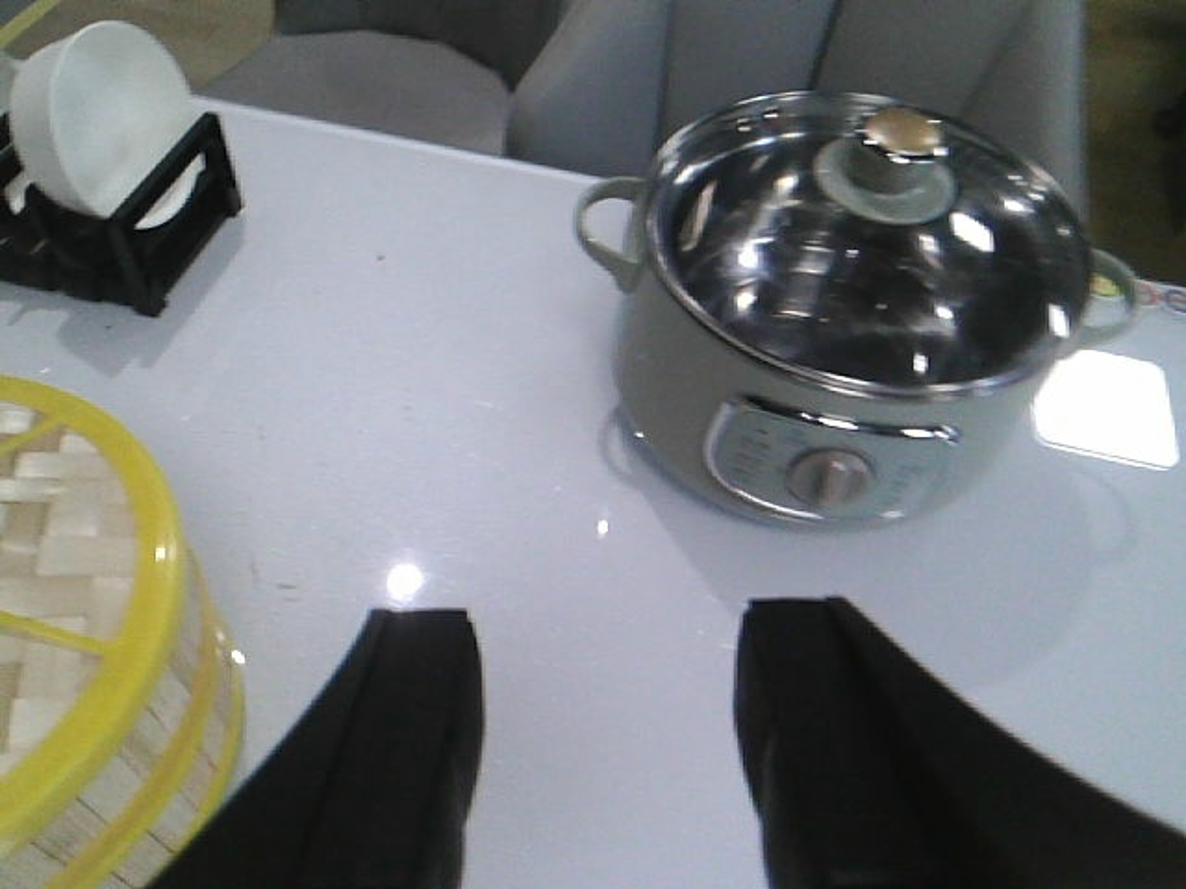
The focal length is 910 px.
Would the black rack at pixel 56,249 be left of centre in a horizontally flipped copy of this image? No.
Which way should the camera pan to bring the grey electric pot at pixel 821,402 to the centre of the view, right or left? Right.
